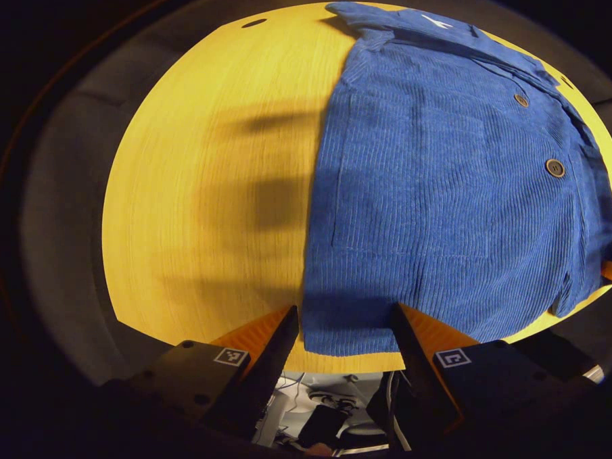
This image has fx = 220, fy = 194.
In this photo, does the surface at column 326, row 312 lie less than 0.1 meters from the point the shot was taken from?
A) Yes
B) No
B
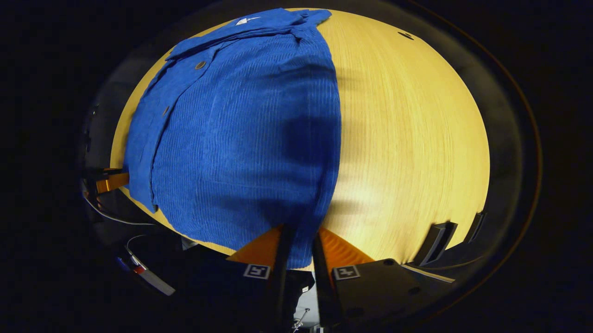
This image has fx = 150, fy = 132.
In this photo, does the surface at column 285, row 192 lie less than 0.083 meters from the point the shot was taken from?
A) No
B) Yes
A
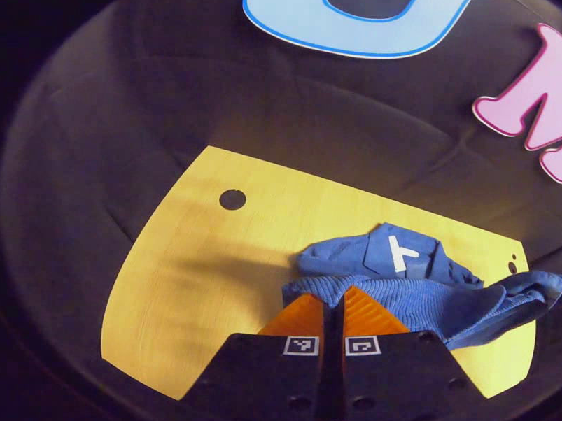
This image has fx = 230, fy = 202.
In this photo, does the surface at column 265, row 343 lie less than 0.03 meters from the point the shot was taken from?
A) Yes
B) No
B
